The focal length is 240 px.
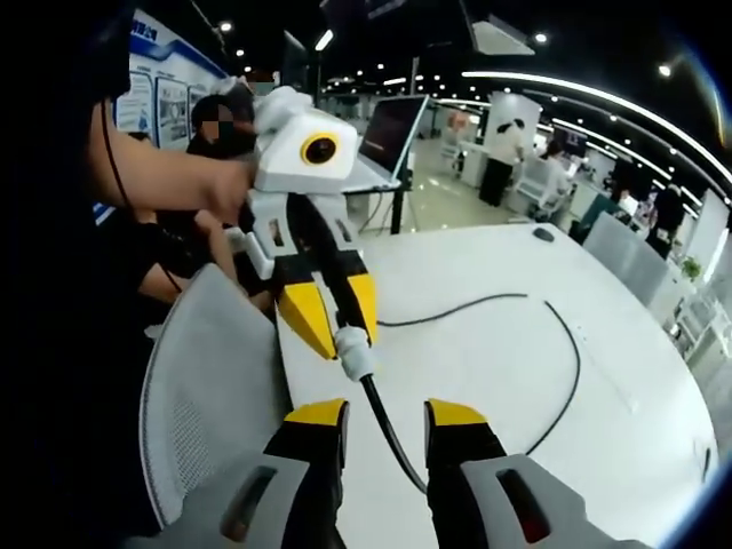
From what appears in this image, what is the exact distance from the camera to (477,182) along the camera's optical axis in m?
3.544

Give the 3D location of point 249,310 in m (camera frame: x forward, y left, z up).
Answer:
(0.343, 0.200, -0.040)

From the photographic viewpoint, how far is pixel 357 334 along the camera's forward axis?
5.57 inches

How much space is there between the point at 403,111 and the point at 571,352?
2.286 feet

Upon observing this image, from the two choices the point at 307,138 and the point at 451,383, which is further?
the point at 451,383

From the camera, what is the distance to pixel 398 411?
297 millimetres

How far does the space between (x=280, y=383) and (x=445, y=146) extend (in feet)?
16.102

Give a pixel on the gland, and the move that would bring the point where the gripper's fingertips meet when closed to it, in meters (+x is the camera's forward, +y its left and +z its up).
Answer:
[356, 349], offset (0.009, 0.016, 0.025)

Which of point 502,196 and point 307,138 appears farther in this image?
point 502,196

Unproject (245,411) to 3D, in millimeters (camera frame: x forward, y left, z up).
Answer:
(240, 164, -157)

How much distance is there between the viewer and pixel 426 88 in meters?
4.411

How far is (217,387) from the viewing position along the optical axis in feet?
0.723

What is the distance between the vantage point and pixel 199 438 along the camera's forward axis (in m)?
0.156

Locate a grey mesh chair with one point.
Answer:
(212, 390)

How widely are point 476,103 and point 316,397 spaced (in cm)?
649.4

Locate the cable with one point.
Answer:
[389,432]

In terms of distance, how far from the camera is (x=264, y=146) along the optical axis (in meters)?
0.131

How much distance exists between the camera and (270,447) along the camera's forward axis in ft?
0.204

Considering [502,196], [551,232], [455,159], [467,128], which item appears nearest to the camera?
[551,232]

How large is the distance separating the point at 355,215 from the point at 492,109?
476.8 centimetres
